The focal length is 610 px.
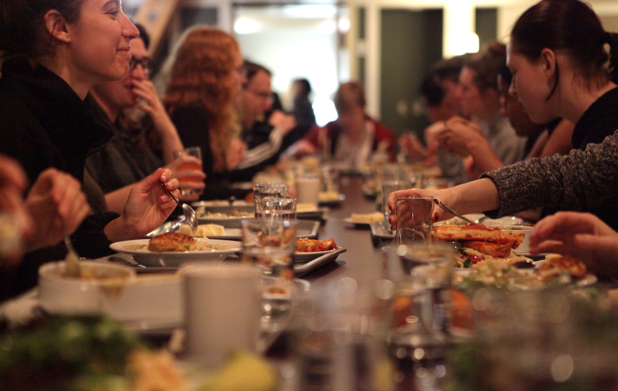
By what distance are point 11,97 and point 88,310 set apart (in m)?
0.87

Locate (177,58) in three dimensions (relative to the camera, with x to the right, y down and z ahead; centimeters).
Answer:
(-73, -76, 340)

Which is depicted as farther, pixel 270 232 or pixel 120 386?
pixel 270 232

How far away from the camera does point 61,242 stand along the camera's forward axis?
1232 millimetres

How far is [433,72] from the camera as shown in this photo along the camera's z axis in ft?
17.0

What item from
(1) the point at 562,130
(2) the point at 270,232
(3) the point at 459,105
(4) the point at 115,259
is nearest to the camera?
(2) the point at 270,232

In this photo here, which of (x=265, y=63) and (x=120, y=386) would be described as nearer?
(x=120, y=386)

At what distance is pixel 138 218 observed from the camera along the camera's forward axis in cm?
161

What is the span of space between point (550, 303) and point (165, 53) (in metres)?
8.56

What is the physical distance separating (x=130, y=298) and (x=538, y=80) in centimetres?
166

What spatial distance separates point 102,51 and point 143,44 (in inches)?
45.9

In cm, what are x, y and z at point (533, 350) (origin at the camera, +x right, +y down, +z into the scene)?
(22, 15, 61)

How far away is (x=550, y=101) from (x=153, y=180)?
1.34 m

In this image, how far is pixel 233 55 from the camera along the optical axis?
340 centimetres

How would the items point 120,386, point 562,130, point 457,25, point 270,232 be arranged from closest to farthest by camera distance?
point 120,386, point 270,232, point 562,130, point 457,25

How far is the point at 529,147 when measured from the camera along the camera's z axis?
10.6 feet

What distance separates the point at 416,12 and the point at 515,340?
819 centimetres

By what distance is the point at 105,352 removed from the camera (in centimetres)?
66

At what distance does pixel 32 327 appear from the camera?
0.80m

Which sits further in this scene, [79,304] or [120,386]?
[79,304]

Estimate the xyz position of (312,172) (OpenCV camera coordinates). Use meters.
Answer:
(0.02, -0.15, 3.98)

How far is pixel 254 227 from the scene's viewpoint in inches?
40.2

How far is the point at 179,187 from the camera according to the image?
222 centimetres
